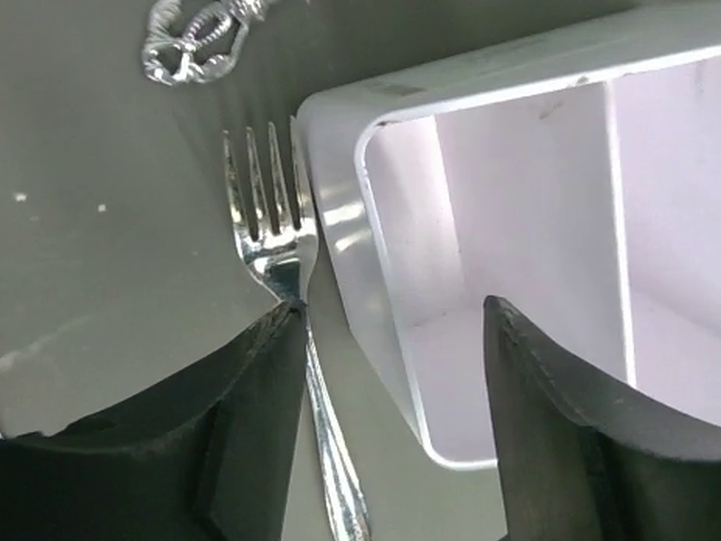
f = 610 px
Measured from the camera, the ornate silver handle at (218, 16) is 17 centimetres away.
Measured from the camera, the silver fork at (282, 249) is 20 centimetres away.
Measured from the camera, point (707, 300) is 20 centimetres away.
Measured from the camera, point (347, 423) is 23 centimetres away.
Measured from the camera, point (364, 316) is 18 centimetres away.
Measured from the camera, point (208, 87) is 18 centimetres away.
